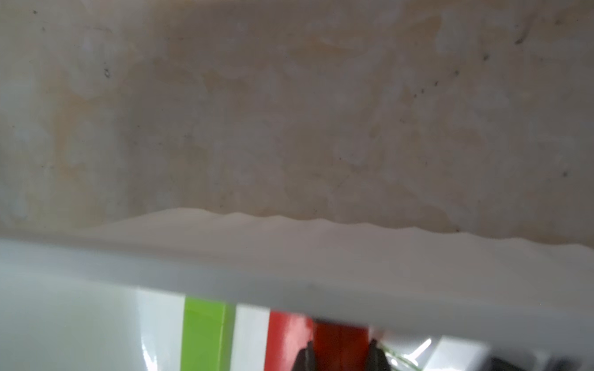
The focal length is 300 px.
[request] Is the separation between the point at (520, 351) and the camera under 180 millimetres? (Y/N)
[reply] Y.
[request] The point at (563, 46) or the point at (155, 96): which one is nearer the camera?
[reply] The point at (563, 46).
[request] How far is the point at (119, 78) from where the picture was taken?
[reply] ~128 millimetres.
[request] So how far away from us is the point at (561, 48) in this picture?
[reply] ~79 millimetres.
